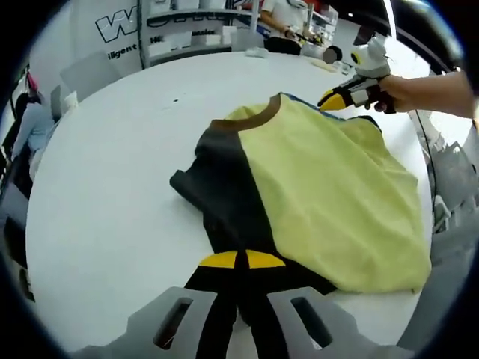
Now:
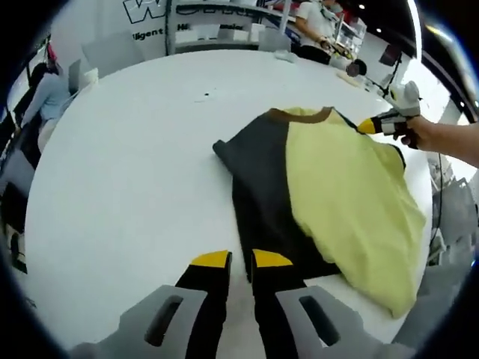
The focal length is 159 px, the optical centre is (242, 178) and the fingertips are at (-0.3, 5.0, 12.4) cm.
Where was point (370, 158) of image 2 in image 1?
[343, 140]
